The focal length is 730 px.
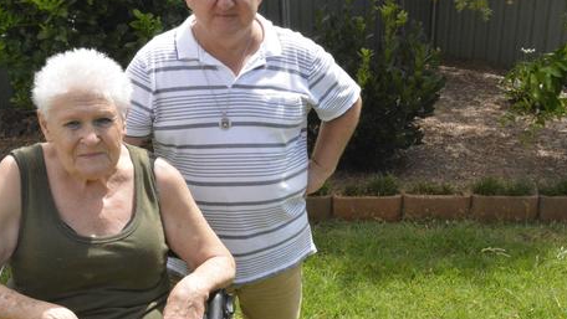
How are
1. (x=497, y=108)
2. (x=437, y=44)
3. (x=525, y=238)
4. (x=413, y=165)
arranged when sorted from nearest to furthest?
(x=525, y=238)
(x=413, y=165)
(x=497, y=108)
(x=437, y=44)

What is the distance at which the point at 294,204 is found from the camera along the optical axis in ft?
7.61

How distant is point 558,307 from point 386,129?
5.82 feet

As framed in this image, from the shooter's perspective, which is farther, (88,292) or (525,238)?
(525,238)

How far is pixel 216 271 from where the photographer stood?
6.59 feet

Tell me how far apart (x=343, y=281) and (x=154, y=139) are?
69.4 inches

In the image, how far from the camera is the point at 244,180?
215 centimetres

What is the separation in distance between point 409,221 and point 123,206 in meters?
2.69

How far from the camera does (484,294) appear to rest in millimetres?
3527

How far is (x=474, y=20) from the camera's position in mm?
8711

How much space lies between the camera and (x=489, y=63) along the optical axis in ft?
28.4

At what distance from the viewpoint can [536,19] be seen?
8.13 meters

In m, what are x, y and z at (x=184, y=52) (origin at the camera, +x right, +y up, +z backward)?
(-0.29, 0.31, -2.13)

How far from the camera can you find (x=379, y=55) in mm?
5034

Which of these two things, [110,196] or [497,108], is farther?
[497,108]

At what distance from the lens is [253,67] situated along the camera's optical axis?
214 centimetres

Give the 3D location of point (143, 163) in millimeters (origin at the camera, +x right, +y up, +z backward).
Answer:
(-397, -11, -2083)

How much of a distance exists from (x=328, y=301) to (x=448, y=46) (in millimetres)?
6201

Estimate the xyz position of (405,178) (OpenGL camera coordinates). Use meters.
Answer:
(0.83, -0.13, -4.93)

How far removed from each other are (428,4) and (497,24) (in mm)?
896

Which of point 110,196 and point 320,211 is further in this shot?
point 320,211

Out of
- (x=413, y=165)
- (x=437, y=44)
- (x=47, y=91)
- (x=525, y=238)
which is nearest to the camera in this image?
(x=47, y=91)

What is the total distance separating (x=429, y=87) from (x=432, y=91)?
0.18ft
